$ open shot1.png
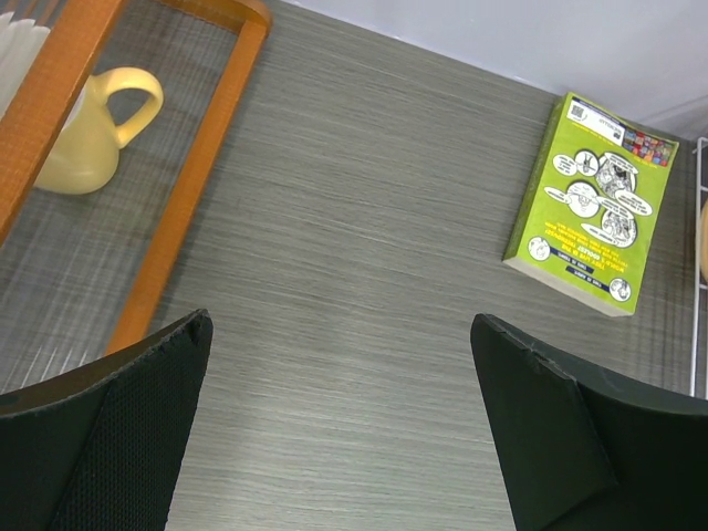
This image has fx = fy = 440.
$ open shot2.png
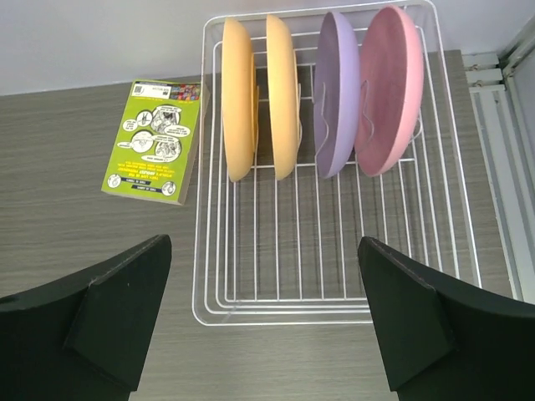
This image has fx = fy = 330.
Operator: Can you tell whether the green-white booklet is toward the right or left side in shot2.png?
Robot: left
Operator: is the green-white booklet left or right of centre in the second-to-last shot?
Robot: right
